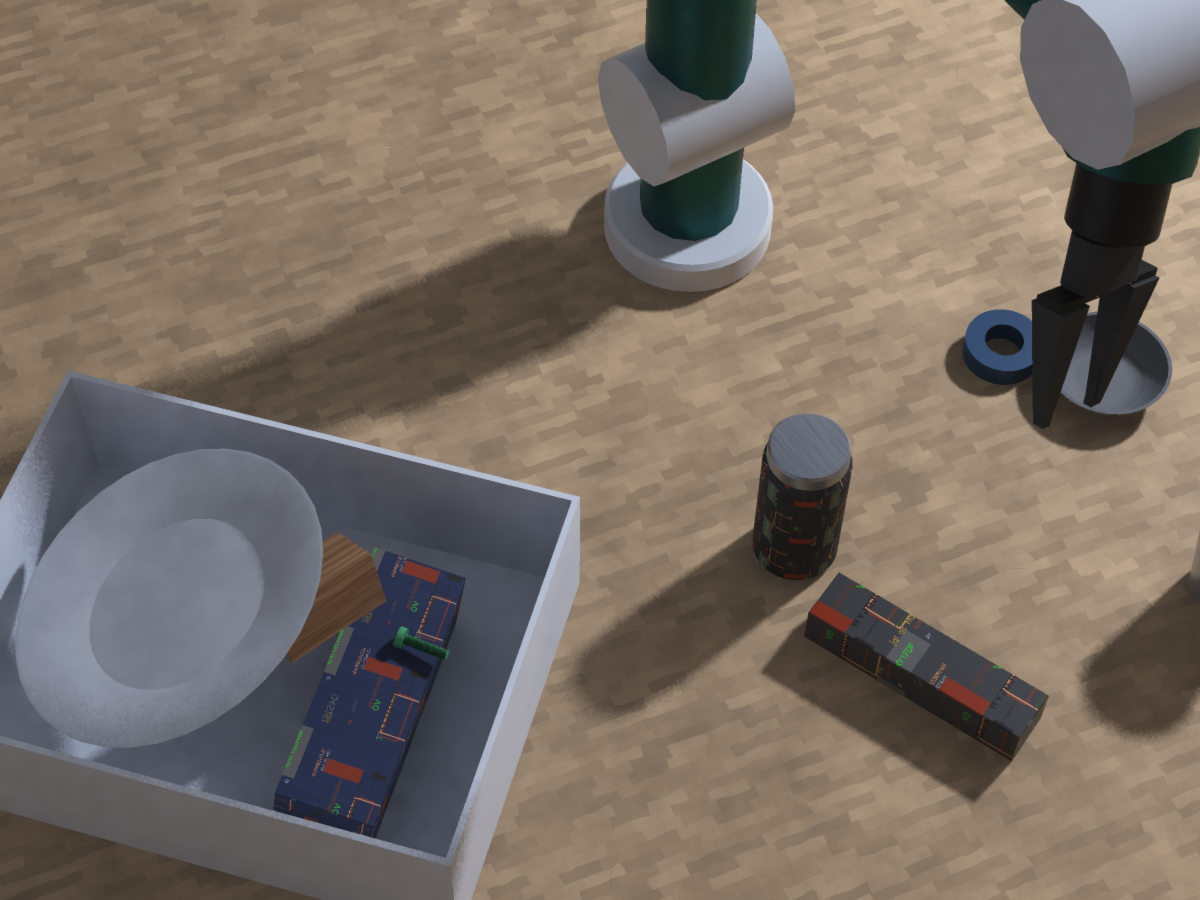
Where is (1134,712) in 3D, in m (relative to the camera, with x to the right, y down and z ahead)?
(0.396, 0.195, 1.691)

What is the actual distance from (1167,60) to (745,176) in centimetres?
66.1

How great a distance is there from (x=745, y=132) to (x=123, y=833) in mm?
710

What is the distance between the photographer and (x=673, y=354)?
1.874m

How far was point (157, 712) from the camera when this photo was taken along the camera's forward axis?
1.563 m

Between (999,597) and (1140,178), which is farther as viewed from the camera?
(999,597)

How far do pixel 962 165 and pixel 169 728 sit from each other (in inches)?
34.36

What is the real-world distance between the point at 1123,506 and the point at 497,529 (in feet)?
1.627

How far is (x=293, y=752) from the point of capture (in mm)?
1570

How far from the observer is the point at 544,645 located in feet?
5.424

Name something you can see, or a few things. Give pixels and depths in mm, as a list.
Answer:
- bolt (418, 644): 1615 mm
- box (370, 701): 1599 mm

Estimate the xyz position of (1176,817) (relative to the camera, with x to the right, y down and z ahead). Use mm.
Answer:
(415, 265, 1644)

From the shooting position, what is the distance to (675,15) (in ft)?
5.554

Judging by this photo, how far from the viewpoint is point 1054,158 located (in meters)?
1.999

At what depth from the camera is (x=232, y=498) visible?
165.1cm

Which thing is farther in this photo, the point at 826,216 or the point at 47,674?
the point at 826,216

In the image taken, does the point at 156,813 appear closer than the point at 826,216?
Yes

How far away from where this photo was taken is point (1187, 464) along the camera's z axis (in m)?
1.817
